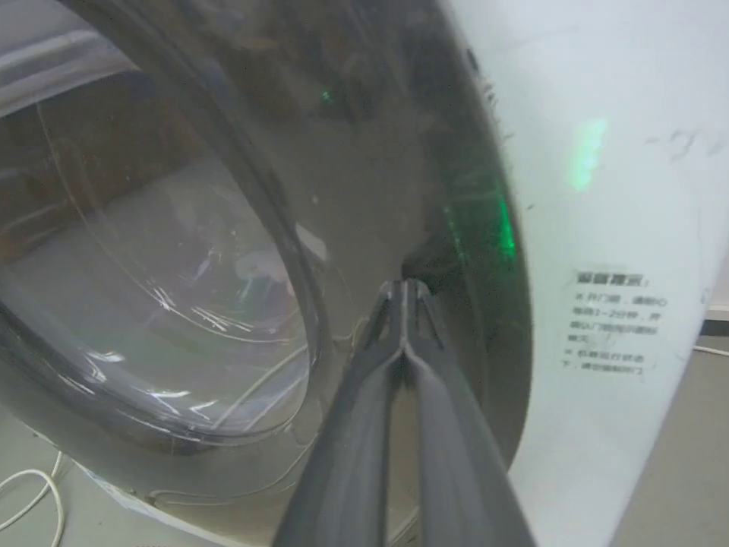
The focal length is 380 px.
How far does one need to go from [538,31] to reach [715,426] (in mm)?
724

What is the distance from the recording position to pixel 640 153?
0.095 meters

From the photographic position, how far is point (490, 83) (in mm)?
101

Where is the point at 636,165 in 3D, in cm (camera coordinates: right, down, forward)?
(7.7, -3.1, 9.7)

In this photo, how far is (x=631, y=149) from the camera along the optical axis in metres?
0.096

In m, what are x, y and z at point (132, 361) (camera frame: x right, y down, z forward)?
(-0.205, 0.078, 0.344)

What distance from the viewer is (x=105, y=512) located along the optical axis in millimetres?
619

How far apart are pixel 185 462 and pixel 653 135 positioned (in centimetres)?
35.3

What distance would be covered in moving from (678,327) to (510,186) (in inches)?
3.09

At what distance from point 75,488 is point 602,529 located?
83.1 cm

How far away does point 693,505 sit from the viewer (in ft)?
1.459

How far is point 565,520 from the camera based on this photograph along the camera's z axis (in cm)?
20.4

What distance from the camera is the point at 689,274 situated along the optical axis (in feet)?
0.351

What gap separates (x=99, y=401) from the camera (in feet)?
1.068

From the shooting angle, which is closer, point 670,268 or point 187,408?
point 670,268

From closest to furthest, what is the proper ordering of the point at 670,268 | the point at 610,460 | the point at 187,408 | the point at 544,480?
the point at 670,268, the point at 610,460, the point at 544,480, the point at 187,408

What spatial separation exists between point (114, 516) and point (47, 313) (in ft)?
1.532

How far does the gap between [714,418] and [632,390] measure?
0.623 meters

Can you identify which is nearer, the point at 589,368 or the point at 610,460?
the point at 589,368

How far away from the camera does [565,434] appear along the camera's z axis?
0.540 ft

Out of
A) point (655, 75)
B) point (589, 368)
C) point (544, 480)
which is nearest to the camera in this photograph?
point (655, 75)

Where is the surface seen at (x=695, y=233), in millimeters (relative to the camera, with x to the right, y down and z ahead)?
(98, -12, 101)

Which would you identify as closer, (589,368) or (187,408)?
(589,368)
